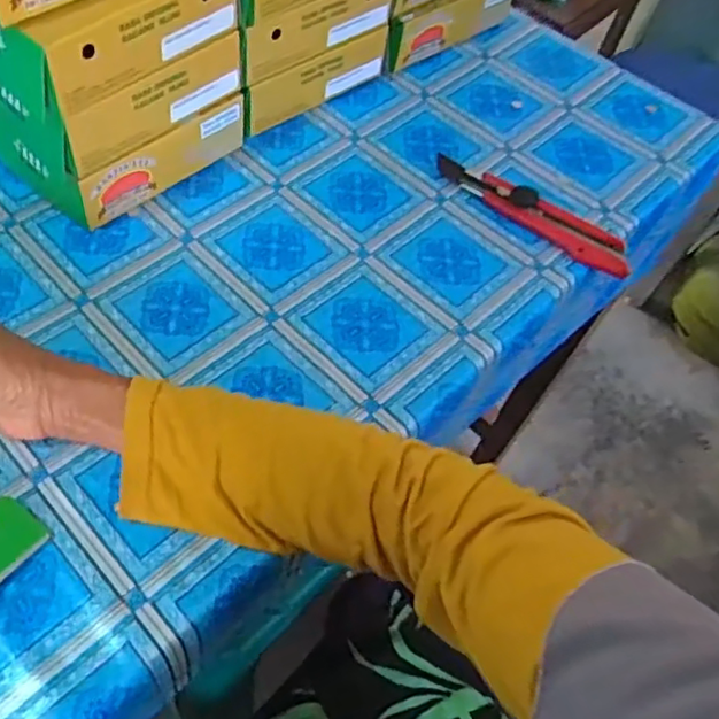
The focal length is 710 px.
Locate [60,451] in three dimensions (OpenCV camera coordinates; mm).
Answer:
(-187, 57, 422)

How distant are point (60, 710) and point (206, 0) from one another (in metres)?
0.437

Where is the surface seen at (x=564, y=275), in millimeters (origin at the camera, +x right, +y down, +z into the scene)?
(151, -64, 557)

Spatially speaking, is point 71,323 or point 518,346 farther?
point 518,346

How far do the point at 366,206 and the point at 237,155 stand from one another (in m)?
0.120

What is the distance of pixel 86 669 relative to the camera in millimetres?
358

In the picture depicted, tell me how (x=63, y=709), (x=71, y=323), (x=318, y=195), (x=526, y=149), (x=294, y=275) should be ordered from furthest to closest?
1. (x=526, y=149)
2. (x=318, y=195)
3. (x=294, y=275)
4. (x=71, y=323)
5. (x=63, y=709)

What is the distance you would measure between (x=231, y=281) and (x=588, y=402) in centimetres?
98.3

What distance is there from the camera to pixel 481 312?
52.6 centimetres

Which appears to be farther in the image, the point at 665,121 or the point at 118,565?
the point at 665,121

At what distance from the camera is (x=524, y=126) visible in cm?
65.0

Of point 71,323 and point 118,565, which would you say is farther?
point 71,323

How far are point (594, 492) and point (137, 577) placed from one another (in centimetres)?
99.4

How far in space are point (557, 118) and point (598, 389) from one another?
2.596 ft

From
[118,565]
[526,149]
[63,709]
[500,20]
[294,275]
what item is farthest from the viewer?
[500,20]

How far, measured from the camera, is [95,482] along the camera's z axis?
416 millimetres

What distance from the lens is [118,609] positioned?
0.377 meters

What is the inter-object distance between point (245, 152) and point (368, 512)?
350 millimetres

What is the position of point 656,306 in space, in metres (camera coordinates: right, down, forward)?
(0.581, -0.108, 1.496)

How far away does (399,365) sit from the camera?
19.45 inches

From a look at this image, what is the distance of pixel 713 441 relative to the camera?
53.26 inches

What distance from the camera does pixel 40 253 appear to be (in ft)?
1.644

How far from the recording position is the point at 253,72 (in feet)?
1.795
